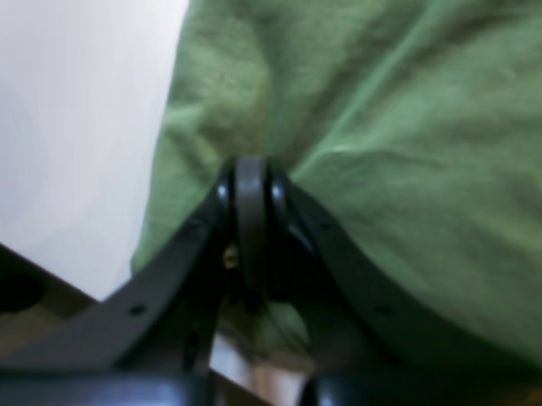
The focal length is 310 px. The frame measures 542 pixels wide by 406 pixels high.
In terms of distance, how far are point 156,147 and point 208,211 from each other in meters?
0.053

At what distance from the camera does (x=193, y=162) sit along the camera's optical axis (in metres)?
0.122

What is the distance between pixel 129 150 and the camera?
13.9 cm

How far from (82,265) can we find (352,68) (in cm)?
14.3

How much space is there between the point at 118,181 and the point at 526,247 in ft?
0.543

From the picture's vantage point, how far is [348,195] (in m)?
0.115

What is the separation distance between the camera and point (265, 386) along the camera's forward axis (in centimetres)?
11.5

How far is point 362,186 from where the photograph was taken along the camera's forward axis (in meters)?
0.115

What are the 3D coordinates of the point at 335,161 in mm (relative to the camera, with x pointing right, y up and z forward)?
(24, 16, 118)

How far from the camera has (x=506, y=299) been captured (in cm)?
11.1

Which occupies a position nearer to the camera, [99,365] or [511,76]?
[99,365]

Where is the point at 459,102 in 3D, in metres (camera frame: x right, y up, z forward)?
(0.071, 0.038, 0.119)

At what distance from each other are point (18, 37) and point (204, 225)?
0.493 feet

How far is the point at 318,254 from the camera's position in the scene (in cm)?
7.5

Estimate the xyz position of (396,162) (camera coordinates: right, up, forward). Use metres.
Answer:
(0.046, 0.015, 0.115)

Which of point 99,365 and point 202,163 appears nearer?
point 99,365

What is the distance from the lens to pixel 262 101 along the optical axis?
0.404 feet

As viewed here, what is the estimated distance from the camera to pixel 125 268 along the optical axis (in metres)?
0.135

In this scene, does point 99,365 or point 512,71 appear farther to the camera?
point 512,71

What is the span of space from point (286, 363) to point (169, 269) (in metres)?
0.069

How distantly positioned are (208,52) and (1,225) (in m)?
0.126
